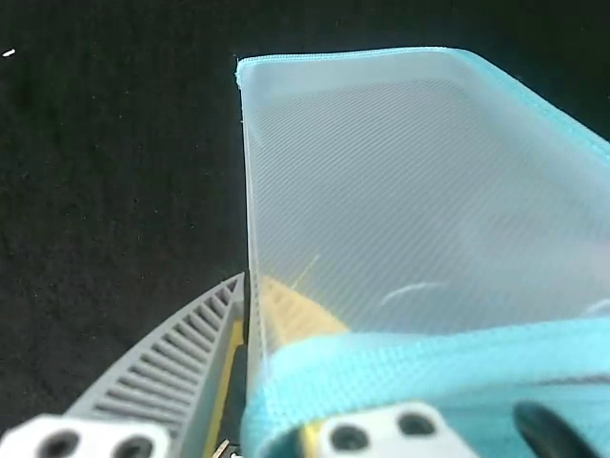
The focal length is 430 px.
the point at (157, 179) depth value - 24.1 centimeters
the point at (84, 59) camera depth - 22.7 centimeters
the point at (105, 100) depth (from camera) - 23.2 centimeters
